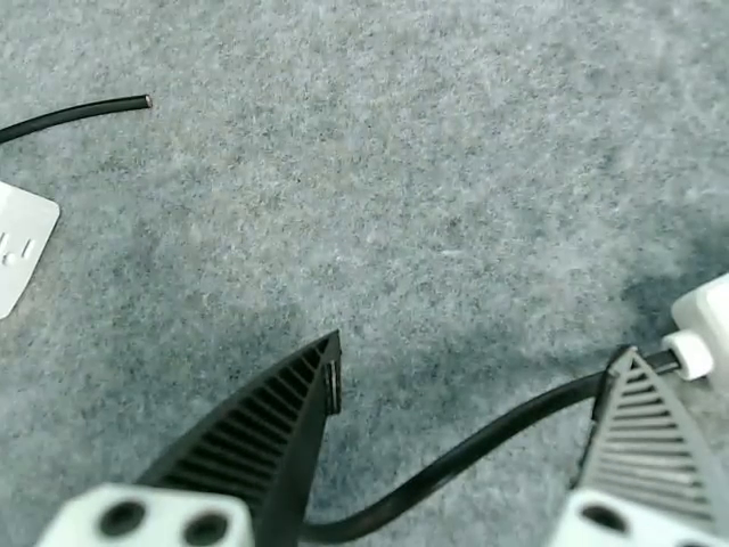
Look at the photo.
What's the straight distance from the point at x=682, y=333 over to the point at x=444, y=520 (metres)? 0.079 metres.
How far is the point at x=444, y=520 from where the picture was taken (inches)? 5.5 inches.
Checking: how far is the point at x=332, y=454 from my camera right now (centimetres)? 15.1 centimetres.
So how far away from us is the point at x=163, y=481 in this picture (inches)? 3.1 inches.
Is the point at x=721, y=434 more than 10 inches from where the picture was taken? No.
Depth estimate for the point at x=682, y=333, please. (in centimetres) 13.1 centimetres.
